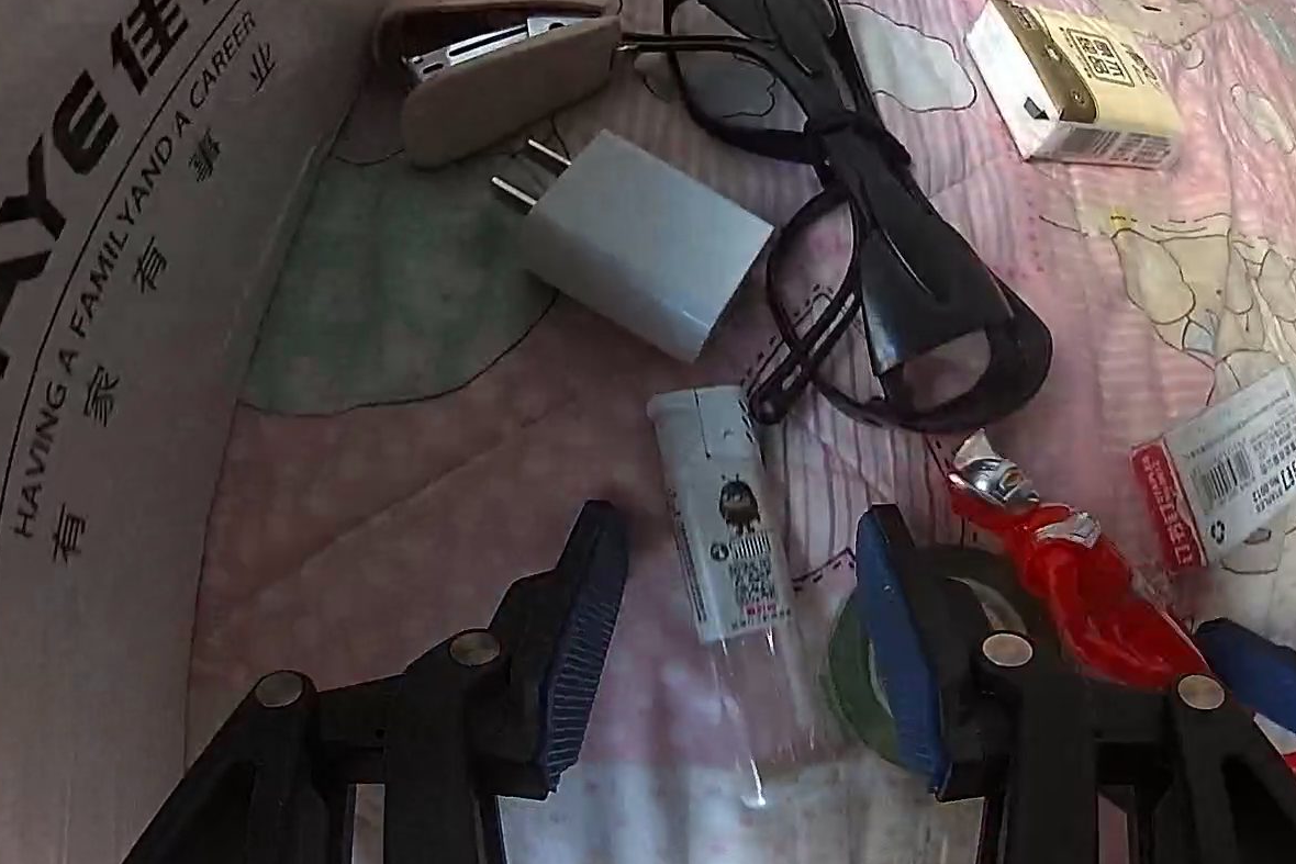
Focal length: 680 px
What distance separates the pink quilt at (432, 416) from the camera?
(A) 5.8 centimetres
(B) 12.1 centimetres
B
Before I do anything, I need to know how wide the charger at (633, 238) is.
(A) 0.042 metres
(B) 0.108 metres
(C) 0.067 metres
A
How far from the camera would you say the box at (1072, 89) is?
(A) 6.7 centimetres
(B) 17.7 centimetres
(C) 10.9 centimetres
B
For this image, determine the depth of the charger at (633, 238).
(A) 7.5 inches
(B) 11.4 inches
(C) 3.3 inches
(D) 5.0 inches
D
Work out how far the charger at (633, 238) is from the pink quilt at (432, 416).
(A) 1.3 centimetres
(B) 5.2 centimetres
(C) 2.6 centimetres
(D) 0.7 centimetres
B
